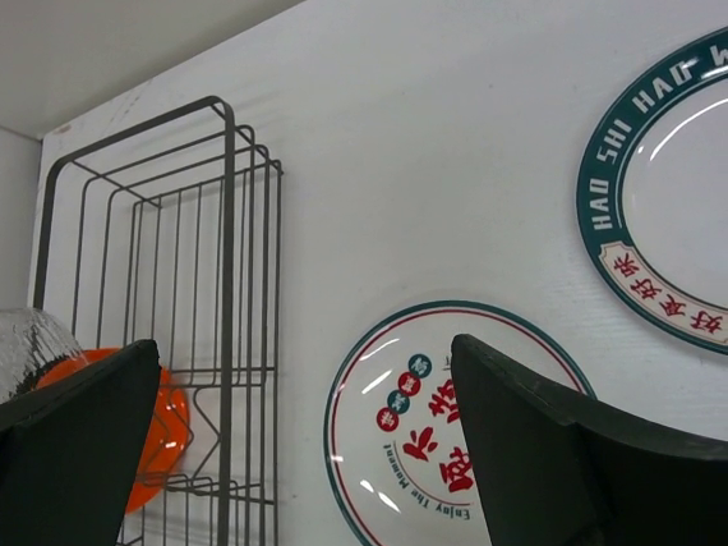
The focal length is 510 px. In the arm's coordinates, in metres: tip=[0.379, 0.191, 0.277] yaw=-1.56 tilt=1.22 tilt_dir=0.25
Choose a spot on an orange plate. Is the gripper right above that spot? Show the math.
Orange plate: at (167, 437)
Going straight down, the gripper lands at: (507, 389)
Error right in the image ≈ -0.312 m
Error up in the image ≈ -0.034 m
Image right, in the arm's axes = (cos(yaw), sin(yaw)) = (cos(-1.56), sin(-1.56)) = (0.011, -1.000)
Image up, in the arm's axes = (-sin(yaw), cos(yaw)) = (1.000, 0.011)
Move = error right * image right + error up * image up = -0.312 * (0.011, -1.000) + (-0.034) * (1.000, 0.011) = (-0.037, 0.312) m
Target = tip + move = (0.379, 0.191) + (-0.037, 0.312) = (0.342, 0.503) m
Distance to move = sqrt((-0.037)^2 + 0.312^2) = 0.314 m
Lined up (within 0.02 m)? 0.314 >= 0.02, so no
